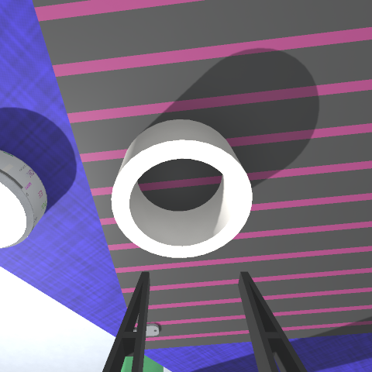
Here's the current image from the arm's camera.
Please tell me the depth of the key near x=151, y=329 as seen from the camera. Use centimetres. 33.4 centimetres
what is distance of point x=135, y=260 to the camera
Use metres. 0.275 metres
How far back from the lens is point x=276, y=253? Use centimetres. 28.1 centimetres
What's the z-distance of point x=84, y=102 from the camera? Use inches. 7.5 inches
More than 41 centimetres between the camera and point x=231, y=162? no
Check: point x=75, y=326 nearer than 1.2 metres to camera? no
